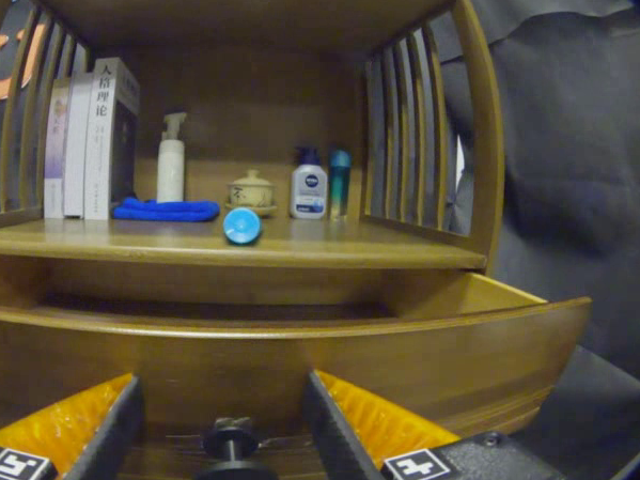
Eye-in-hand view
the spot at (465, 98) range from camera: 88.7 cm
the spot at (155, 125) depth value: 53.0 cm
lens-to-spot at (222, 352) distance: 13.5 cm
